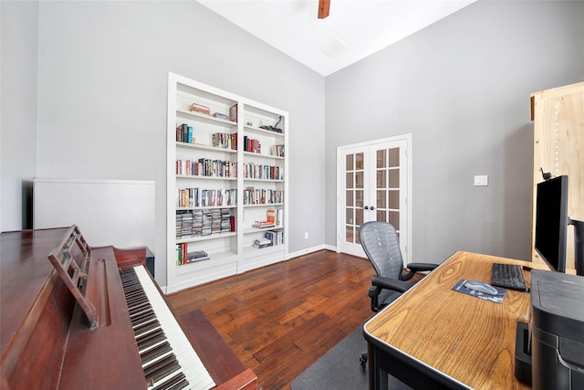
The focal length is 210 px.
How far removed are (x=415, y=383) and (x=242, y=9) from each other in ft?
12.0

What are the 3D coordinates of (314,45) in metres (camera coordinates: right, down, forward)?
(0.35, -2.33, 3.30)

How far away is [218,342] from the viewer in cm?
91

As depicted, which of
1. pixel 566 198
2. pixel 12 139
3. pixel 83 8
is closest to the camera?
pixel 566 198

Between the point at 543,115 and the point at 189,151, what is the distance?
135 inches

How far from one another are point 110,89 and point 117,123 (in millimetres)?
319

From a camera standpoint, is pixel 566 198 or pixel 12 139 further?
pixel 12 139

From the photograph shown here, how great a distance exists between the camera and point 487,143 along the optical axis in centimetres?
247

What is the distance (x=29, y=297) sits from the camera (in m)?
0.47

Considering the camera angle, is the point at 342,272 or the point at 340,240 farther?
the point at 340,240

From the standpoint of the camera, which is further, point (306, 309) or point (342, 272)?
point (342, 272)

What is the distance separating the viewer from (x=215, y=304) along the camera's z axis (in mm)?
2137

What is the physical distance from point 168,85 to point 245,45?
135 cm

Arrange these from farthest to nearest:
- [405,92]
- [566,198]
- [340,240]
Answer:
1. [340,240]
2. [405,92]
3. [566,198]

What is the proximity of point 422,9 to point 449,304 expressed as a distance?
344 centimetres

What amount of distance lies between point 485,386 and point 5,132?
235cm

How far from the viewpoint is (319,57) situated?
11.8ft

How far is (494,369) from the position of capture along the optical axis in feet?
1.86

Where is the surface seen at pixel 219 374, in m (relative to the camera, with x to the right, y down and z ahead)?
(-0.25, 0.62, 0.73)

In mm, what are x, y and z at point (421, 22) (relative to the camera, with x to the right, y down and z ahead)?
(1748, -2335, 2861)

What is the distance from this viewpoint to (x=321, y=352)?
60.2 inches

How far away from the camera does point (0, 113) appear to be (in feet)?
3.74

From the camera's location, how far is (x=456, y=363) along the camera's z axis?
58 cm
